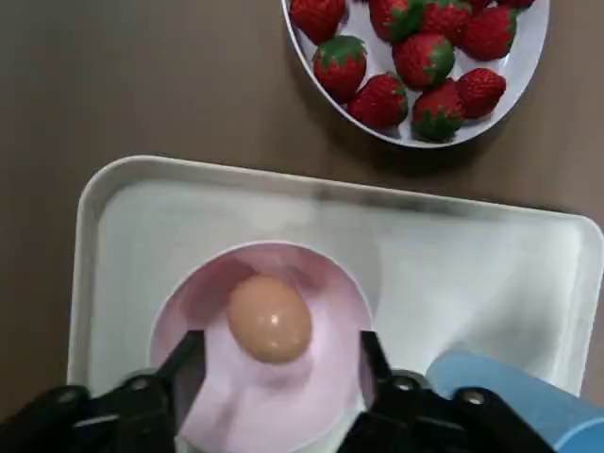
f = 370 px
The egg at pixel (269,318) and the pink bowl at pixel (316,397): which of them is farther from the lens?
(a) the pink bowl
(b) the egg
a
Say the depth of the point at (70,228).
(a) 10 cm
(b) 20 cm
b
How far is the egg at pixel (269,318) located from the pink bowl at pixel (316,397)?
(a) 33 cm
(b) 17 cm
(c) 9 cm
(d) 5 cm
c
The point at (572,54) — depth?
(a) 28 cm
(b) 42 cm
a
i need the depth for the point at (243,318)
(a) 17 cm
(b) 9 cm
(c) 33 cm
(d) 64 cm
a
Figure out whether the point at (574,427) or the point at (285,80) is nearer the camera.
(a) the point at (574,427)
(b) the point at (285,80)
a
